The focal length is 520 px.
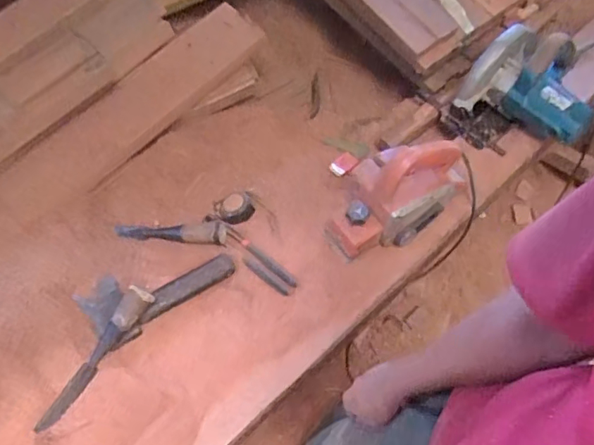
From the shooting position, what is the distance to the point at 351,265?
0.908 metres

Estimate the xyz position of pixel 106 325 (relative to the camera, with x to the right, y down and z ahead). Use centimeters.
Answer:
(-30.6, 16.5, 82.9)

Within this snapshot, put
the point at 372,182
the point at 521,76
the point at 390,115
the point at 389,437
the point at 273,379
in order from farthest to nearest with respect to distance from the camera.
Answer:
the point at 390,115, the point at 521,76, the point at 372,182, the point at 273,379, the point at 389,437

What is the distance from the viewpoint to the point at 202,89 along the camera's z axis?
112.3 cm

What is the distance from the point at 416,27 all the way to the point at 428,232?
50.4 cm

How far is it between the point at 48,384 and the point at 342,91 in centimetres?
91.4

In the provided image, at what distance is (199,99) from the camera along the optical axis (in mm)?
1106

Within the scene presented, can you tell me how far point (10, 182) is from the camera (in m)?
0.962

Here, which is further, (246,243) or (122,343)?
(246,243)

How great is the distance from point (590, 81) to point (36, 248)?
46.88 inches

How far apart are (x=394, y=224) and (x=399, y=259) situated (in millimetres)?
77

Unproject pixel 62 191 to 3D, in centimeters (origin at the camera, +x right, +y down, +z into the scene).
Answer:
(-44.2, -5.8, 97.4)

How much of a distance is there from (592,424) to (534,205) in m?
1.853

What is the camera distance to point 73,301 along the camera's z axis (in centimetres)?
83.6

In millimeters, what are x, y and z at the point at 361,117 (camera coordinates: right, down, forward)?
(158, -258, 1276)

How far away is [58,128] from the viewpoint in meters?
1.005

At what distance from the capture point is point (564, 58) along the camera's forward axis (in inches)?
40.61

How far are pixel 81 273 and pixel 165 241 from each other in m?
0.153

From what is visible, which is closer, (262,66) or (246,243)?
(246,243)

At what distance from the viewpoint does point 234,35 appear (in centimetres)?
117.7

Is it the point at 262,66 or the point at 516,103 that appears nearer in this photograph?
the point at 516,103

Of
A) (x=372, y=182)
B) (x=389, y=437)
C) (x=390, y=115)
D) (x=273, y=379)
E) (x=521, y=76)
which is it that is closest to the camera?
(x=389, y=437)

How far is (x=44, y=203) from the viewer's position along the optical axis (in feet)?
3.157
